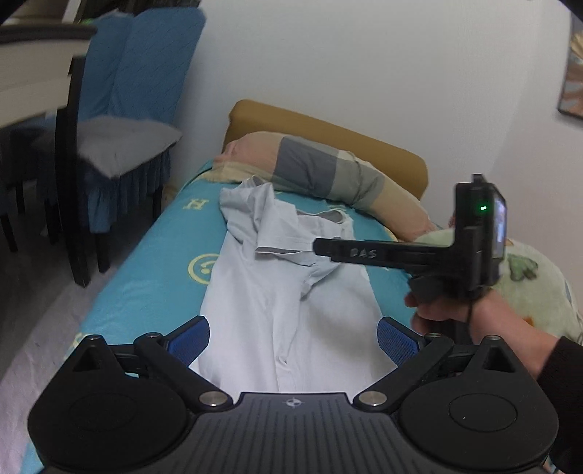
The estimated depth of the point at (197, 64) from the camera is 91 cm.
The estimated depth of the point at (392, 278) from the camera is 54 cm.
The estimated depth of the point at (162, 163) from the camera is 90 cm.
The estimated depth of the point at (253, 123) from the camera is 90 cm.
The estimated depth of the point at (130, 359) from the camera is 8 cm.
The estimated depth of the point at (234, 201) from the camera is 50 cm.
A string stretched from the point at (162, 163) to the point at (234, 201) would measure 61 cm.
